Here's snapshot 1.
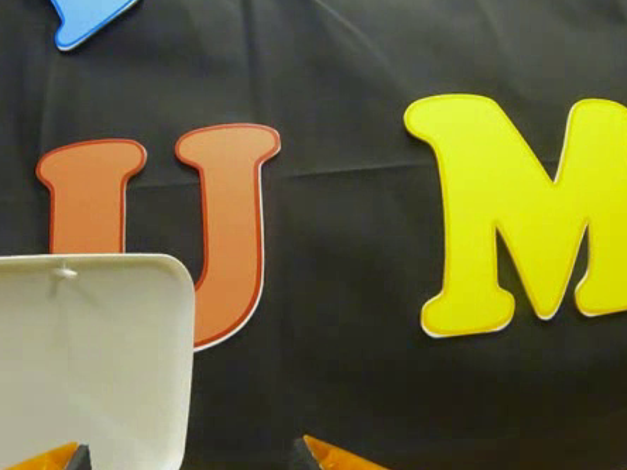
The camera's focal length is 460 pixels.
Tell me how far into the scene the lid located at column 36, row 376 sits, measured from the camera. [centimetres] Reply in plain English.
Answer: The lid located at column 36, row 376 appears at a camera distance of 16.1 centimetres.
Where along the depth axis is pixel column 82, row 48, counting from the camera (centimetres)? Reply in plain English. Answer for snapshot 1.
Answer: The distance between the lens and pixel column 82, row 48 is 52.2 centimetres.
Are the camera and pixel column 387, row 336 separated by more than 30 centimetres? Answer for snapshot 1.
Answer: Yep.
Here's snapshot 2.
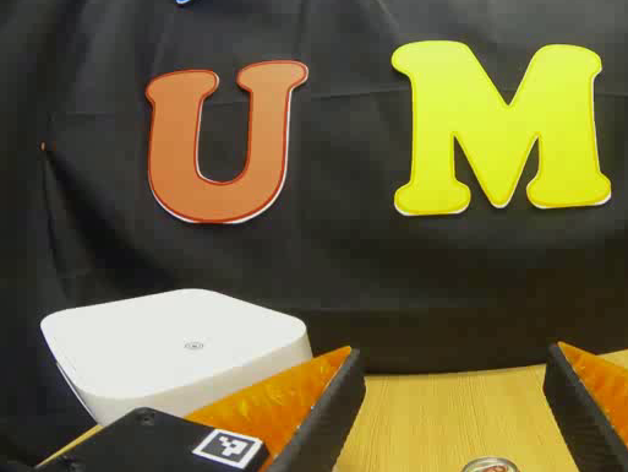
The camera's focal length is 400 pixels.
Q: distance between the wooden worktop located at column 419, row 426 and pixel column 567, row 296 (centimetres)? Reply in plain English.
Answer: The wooden worktop located at column 419, row 426 and pixel column 567, row 296 sit about 33.3 centimetres from each other.
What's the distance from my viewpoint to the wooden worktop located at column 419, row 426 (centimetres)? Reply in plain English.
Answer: The wooden worktop located at column 419, row 426 lies at roughly 50.8 centimetres from the camera.
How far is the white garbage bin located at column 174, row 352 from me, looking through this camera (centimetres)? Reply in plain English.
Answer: Seen from the camera, the white garbage bin located at column 174, row 352 lies at a depth of 24.2 centimetres.
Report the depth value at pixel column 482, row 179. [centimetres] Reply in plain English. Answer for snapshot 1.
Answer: The camera sees pixel column 482, row 179 at a depth of 48.6 centimetres.
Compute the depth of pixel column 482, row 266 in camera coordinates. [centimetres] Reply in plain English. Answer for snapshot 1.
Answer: The depth of pixel column 482, row 266 is 47.8 centimetres.
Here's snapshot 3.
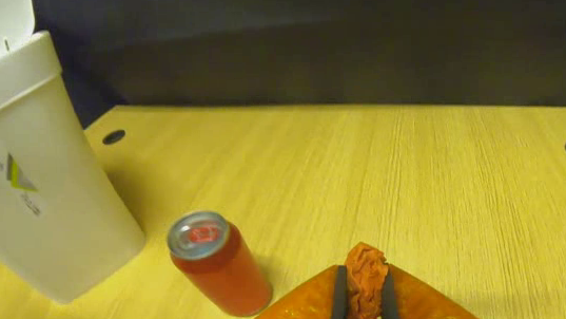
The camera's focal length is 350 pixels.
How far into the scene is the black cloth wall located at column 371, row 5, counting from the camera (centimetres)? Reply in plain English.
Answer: The z-distance from the camera to the black cloth wall located at column 371, row 5 is 43.1 centimetres.
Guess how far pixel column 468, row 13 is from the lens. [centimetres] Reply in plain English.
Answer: Seen from the camera, pixel column 468, row 13 lies at a depth of 39.0 centimetres.
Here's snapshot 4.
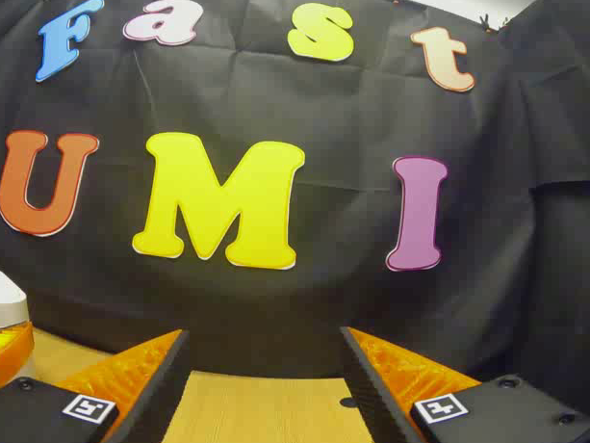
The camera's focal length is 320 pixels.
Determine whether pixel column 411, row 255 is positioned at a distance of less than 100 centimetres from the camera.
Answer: Yep.
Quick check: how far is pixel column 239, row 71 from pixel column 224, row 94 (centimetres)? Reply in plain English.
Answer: From pixel column 239, row 71 to pixel column 224, row 94 it is 9.0 centimetres.
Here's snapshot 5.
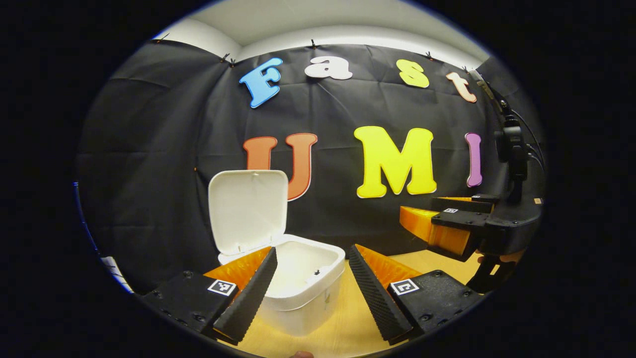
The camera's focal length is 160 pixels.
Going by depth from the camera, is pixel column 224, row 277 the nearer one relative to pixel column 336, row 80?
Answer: Yep.
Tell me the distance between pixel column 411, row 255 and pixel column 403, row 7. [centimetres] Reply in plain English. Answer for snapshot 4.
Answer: Between pixel column 411, row 255 and pixel column 403, row 7, the distance is 94.2 centimetres.
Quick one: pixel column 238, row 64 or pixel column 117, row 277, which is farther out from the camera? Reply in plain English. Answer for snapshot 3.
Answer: Of pixel column 117, row 277 and pixel column 238, row 64, the camera is farther from pixel column 238, row 64.
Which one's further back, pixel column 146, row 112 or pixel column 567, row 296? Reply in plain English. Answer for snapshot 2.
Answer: Comparing how far pixel column 146, row 112 and pixel column 567, row 296 are from the camera, the farther is pixel column 146, row 112.
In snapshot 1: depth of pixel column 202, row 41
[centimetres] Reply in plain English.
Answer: Pixel column 202, row 41 sits 52.8 centimetres from the camera.
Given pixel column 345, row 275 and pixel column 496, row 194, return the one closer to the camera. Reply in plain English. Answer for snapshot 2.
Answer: Between pixel column 345, row 275 and pixel column 496, row 194, the lens is nearest to pixel column 496, row 194.
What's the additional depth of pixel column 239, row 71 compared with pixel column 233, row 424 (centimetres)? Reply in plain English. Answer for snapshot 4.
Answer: How much farther pixel column 239, row 71 is than pixel column 233, row 424 from the camera: 22.2 centimetres.
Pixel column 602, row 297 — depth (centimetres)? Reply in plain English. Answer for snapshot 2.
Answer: Pixel column 602, row 297 is at a depth of 50.7 centimetres.
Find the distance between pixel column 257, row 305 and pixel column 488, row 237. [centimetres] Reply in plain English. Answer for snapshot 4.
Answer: Pixel column 488, row 237 lies at a distance from pixel column 257, row 305 of about 65.1 centimetres.
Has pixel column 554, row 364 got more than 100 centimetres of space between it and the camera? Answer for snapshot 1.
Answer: Nope.
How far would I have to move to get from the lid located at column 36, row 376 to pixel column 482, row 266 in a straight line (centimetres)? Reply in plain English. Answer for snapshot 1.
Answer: Between the lid located at column 36, row 376 and pixel column 482, row 266, the distance is 44.4 centimetres.
